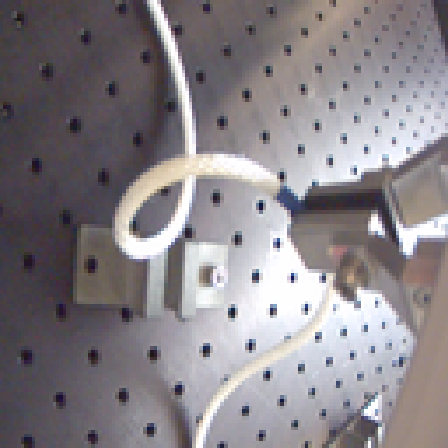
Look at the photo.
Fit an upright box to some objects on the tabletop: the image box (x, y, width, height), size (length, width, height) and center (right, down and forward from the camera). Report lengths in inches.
- gray metal bracket: [74, 224, 154, 94], [3.4, 1.2, 1.1], [-1.2, 0.8, 7.2] in

